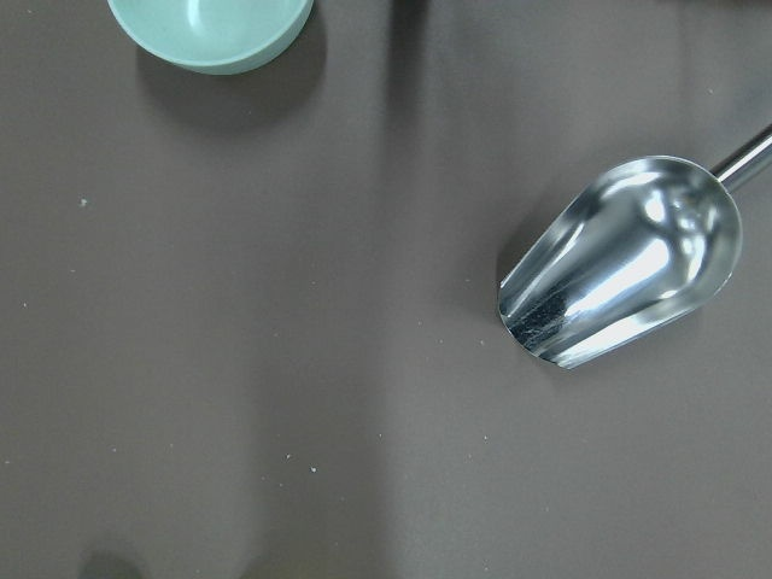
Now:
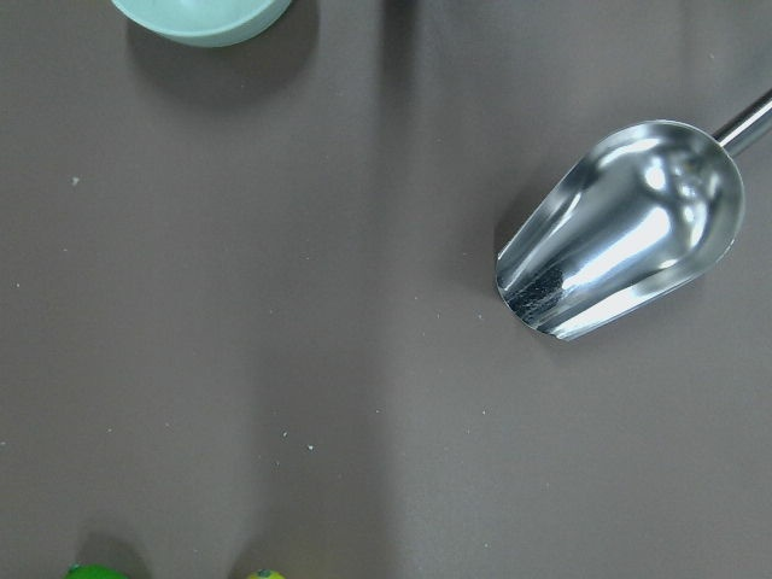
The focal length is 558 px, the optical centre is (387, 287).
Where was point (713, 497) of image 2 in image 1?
[710, 523]
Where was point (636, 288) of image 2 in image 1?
[636, 318]
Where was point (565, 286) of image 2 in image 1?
[567, 313]
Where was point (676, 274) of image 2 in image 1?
[675, 304]
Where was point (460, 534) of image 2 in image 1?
[460, 558]
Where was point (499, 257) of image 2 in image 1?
[503, 285]
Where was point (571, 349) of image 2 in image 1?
[572, 376]
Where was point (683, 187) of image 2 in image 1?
[682, 220]
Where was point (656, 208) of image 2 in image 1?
[656, 239]
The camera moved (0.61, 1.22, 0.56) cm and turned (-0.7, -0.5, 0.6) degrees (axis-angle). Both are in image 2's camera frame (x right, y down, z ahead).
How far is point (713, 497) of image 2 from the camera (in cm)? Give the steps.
Match in image 1: (710, 523)
Lens distortion: small
Without the rotation = (710, 523) rotated by (0.7, 0.5, -0.6) degrees = (717, 513)
Shift in y = 513 - 497 = 16 px
Pixels from centre = 513 - 287 = 226 px
Depth = (focal length * move down - pixels from centre * move ahead) / shift = (558 * 1.22 - 226 * 0.56) / 16 = (680.76 - 126.56) / 16 = 554.2 / 16 = 34.6 cm
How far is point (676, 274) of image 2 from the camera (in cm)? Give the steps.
Match in image 1: (675, 304)
Lens distortion: small
Without the rotation = (675, 304) rotated by (0.7, 0.5, -0.6) degrees = (681, 294)
Shift in y = 294 - 274 = 20 px
Pixels from centre = 294 - 287 = 7 px
Depth = (focal length * move down - pixels from centre * move ahead) / shift = (558 * 1.22 - 7 * 0.56) / 20 = (680.76 - 3.92) / 20 = 676.84 / 20 = 33.8 cm
